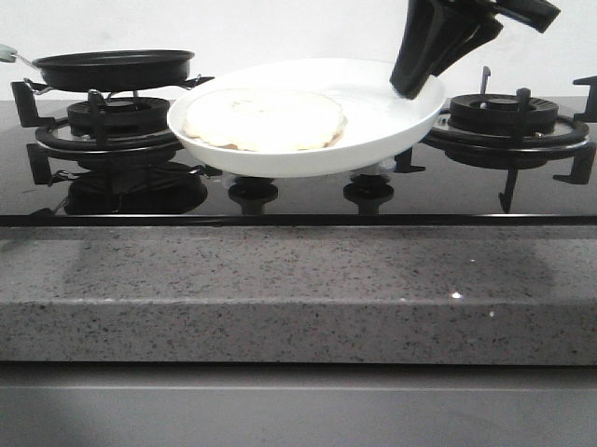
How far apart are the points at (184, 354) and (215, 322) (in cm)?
2.8
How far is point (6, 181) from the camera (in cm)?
85.5
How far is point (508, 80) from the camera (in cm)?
76.7
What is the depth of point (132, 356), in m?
0.247
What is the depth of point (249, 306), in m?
0.234
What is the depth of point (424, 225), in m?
0.307
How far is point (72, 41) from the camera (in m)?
0.761
